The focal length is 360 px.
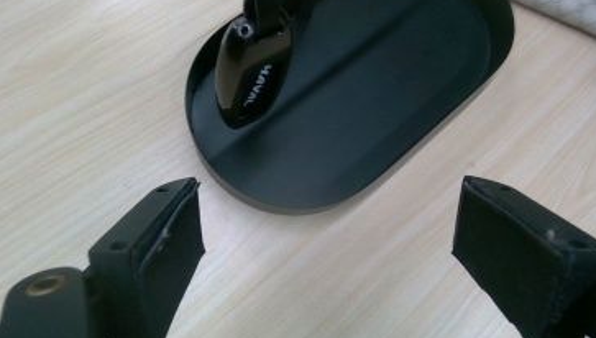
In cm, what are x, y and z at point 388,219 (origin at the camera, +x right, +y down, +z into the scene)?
(6.6, 3.7, 26.2)

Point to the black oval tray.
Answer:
(373,100)

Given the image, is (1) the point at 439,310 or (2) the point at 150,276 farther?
(1) the point at 439,310

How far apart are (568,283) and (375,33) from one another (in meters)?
0.279

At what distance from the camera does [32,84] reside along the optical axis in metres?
0.250

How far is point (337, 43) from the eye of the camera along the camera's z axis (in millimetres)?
298

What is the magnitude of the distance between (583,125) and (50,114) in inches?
17.06

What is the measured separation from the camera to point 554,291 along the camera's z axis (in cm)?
6.7

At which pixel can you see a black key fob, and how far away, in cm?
(250, 81), 20.1 cm

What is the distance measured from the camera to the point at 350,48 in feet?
0.982

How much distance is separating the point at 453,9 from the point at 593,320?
33.1cm

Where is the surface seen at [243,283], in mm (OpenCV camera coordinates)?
(-36, 75, 233)

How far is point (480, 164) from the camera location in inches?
11.37

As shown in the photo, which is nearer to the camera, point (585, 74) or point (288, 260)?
point (288, 260)

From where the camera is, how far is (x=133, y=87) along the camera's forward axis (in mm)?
261

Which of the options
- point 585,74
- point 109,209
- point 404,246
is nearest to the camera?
point 109,209

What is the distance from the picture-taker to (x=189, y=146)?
255 mm

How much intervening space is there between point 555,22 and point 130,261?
434 mm

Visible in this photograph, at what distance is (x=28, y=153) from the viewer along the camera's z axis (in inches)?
9.26
